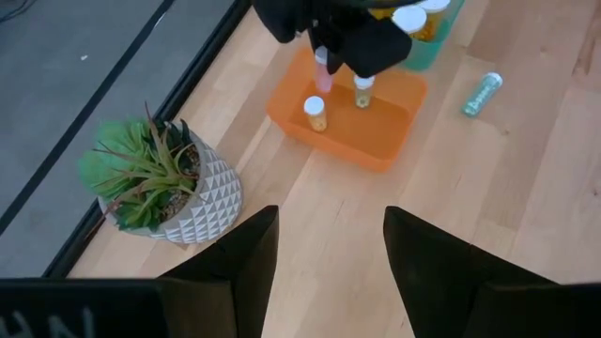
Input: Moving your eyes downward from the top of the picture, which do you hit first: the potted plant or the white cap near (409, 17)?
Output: the white cap
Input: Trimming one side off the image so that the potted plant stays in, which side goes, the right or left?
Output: right
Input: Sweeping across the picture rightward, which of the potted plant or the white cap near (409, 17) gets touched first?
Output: the potted plant
